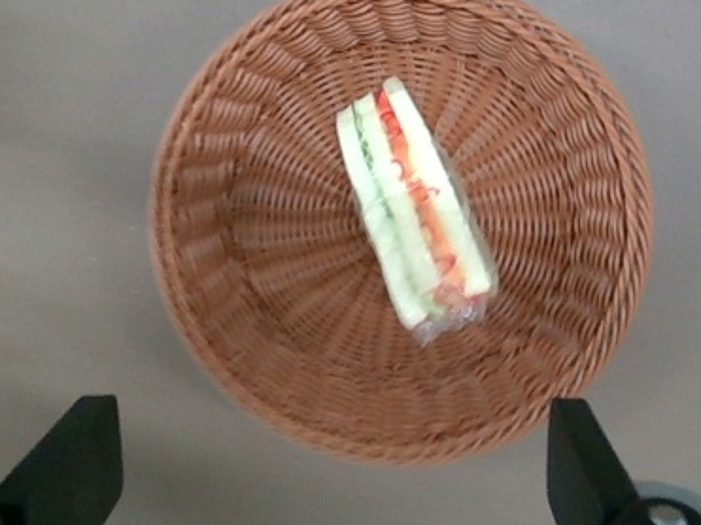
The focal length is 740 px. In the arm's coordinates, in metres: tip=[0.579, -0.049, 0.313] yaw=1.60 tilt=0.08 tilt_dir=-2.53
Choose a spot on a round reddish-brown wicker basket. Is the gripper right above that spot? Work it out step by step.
Round reddish-brown wicker basket: at (240, 299)
Going straight down, the gripper lands at: (387, 233)
Error right in the image: about -0.100 m
Error up in the image: about -0.057 m
Image right, in the arm's axes = (cos(yaw), sin(yaw)) = (cos(1.60), sin(1.60)) = (-0.029, 1.000)
Image up, in the arm's axes = (-sin(yaw), cos(yaw)) = (-1.000, -0.029)
Move = error right * image right + error up * image up = -0.100 * (-0.029, 1.000) + (-0.057) * (-1.000, -0.029) = (0.060, -0.098) m
New position = tip + move = (0.579, -0.049) + (0.060, -0.098) = (0.639, -0.147) m
Distance to move = sqrt(0.060^2 + (-0.098)^2) = 0.115 m
Lined up (within 0.02 m)? 0.115 >= 0.02, so no
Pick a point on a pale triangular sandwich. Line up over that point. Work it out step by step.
Pale triangular sandwich: at (410, 206)
Going straight down, the gripper lands at: (387, 233)
Error right in the image: about 0.012 m
Error up in the image: about 0.013 m
Image right, in the arm's axes = (cos(yaw), sin(yaw)) = (cos(1.60), sin(1.60)) = (-0.029, 1.000)
Image up, in the arm's axes = (-sin(yaw), cos(yaw)) = (-1.000, -0.029)
Move = error right * image right + error up * image up = 0.012 * (-0.029, 1.000) + 0.013 * (-1.000, -0.029) = (-0.013, 0.012) m
New position = tip + move = (0.579, -0.049) + (-0.013, 0.012) = (0.566, -0.037) m
Distance to move = sqrt((-0.013)^2 + 0.012^2) = 0.018 m
Lined up already (within 0.02 m)? 0.018 < 0.02, so yes
